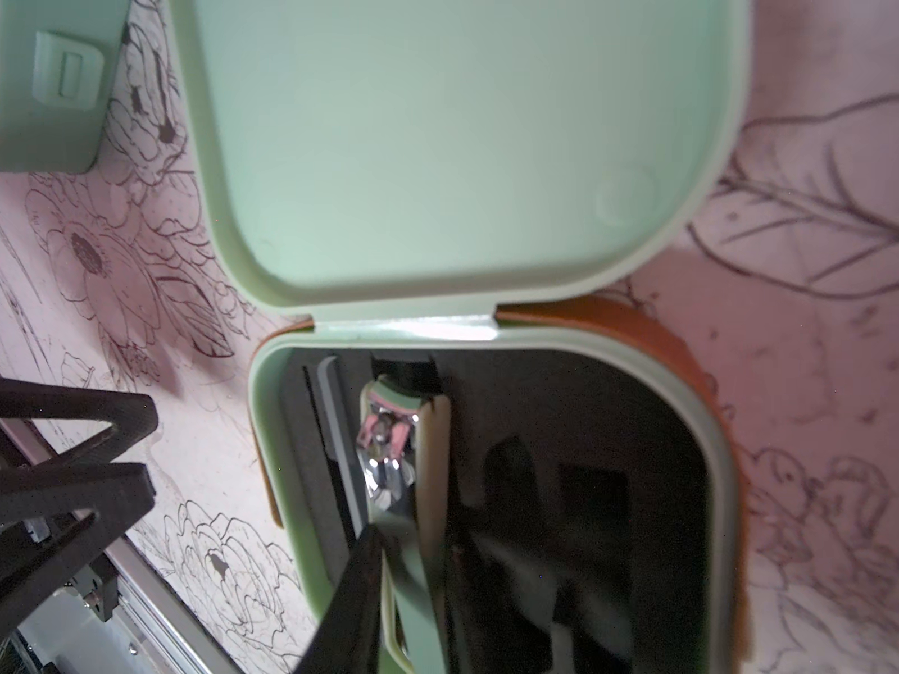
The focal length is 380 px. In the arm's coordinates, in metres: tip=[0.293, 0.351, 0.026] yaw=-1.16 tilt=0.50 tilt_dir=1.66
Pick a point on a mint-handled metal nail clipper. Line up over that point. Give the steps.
Mint-handled metal nail clipper: at (396, 461)
Spot straight below the gripper: (416, 545)
Offset right in the image ≈ -0.001 m
Offset up in the image ≈ 0.027 m
Image right, in the arm's axes = (cos(yaw), sin(yaw)) = (cos(-1.16), sin(-1.16)) = (0.399, -0.917)
Image up, in the arm's axes = (-sin(yaw), cos(yaw)) = (0.917, 0.399)
Move = offset right * image right + offset up * image up = -0.001 * (0.399, -0.917) + 0.027 * (0.917, 0.399) = (0.024, 0.012) m
New position = tip + move = (0.293, 0.351) + (0.024, 0.012) = (0.317, 0.363) m
Length of the move = sqrt(0.024^2 + 0.012^2) = 0.027 m
Already lined up (within 0.02 m)? 0.027 >= 0.02, so no
